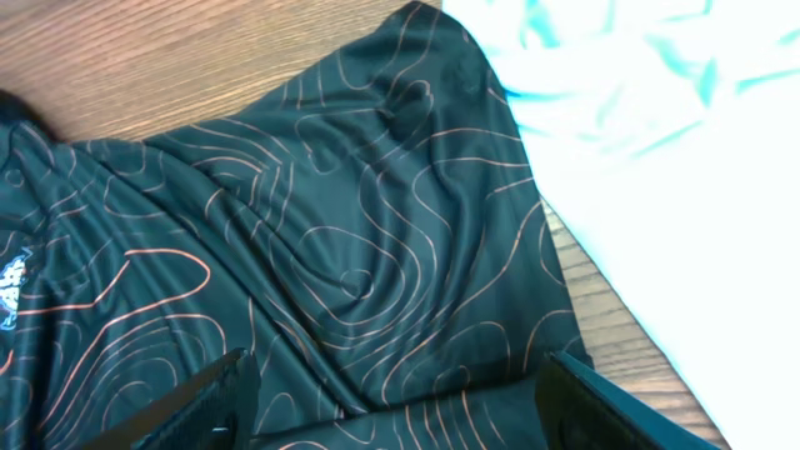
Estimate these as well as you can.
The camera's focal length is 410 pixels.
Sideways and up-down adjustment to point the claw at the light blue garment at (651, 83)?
right 13.2 centimetres and up 5.1 centimetres
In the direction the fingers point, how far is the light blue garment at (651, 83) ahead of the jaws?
14.9 centimetres
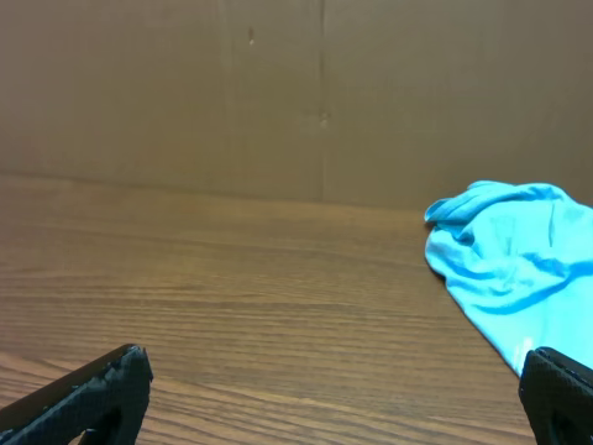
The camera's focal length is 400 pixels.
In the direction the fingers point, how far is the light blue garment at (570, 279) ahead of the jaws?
25.6 centimetres
